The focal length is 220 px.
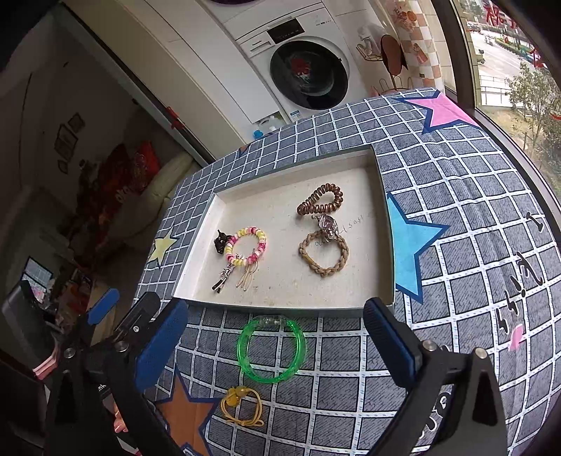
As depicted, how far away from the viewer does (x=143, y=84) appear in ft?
2.806

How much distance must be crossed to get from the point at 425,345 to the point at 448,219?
0.180 meters

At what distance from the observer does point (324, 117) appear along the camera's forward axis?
15.93 inches

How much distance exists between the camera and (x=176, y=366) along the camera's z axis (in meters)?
0.255

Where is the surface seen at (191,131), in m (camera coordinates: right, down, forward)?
(-0.491, -0.635, 1.092)

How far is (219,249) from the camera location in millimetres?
316

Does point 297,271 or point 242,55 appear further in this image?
point 242,55

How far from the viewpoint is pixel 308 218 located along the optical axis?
275 millimetres

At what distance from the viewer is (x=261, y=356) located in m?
0.207

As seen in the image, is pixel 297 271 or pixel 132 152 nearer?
pixel 297 271

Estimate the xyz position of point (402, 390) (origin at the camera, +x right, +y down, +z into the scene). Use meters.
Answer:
(0.106, 0.125, 0.122)

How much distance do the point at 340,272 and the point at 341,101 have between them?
120.6cm

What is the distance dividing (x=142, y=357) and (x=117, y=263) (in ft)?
9.335

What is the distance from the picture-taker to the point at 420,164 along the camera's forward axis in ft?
0.746

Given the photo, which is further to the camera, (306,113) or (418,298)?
(306,113)

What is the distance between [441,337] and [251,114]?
1613 millimetres

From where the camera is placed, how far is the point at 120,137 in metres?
1.766
